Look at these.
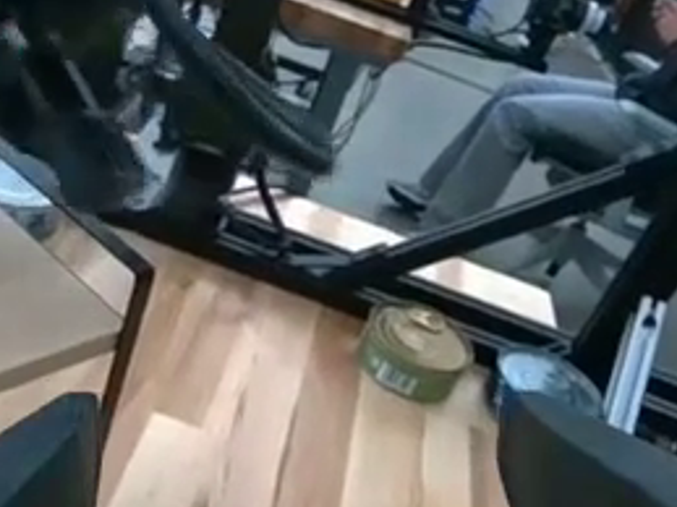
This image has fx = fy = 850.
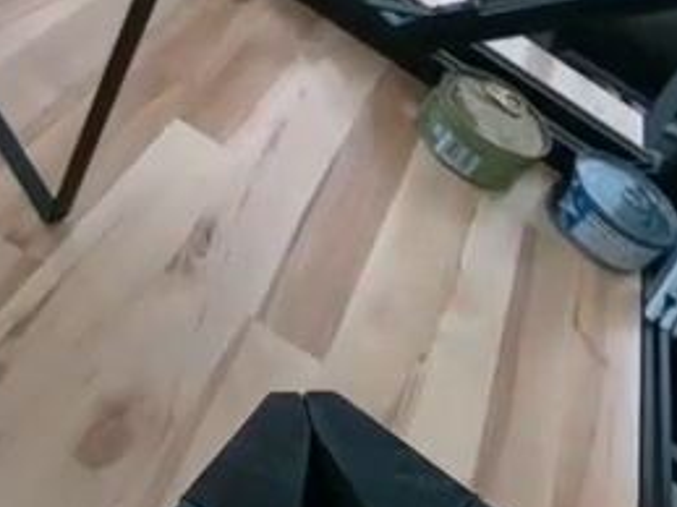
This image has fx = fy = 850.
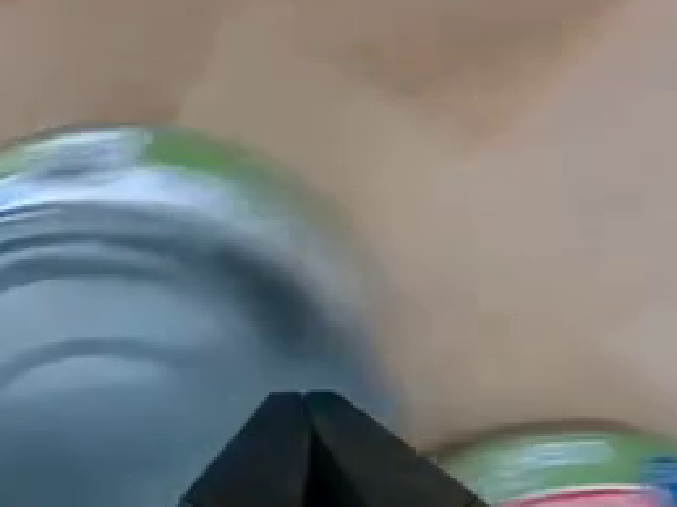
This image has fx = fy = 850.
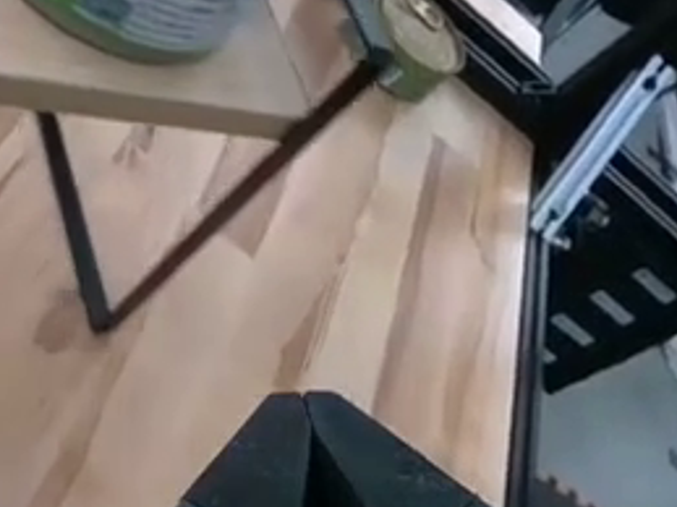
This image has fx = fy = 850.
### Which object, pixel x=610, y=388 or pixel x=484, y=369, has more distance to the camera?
pixel x=610, y=388

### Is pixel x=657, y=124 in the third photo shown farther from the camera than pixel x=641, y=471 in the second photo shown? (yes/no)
no

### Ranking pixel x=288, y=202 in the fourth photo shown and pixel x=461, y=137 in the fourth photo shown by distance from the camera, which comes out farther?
pixel x=461, y=137 in the fourth photo shown

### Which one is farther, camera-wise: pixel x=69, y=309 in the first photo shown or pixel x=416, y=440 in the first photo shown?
pixel x=416, y=440 in the first photo shown

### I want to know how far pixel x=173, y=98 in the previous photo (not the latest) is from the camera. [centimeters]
13.1

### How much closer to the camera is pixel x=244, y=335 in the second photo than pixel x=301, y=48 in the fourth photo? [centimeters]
17.5

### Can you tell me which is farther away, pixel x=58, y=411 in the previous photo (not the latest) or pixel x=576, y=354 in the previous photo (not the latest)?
pixel x=576, y=354 in the previous photo (not the latest)

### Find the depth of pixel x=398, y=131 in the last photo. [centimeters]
59.3

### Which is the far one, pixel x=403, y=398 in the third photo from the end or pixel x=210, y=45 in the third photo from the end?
pixel x=210, y=45 in the third photo from the end

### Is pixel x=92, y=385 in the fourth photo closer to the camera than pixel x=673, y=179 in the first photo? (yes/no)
yes

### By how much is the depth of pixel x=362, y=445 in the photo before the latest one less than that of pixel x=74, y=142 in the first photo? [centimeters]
22.2

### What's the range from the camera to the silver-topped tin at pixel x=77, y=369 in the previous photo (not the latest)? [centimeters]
13.2

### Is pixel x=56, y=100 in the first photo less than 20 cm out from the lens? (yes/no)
no

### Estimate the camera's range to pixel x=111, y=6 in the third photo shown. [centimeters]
12.3

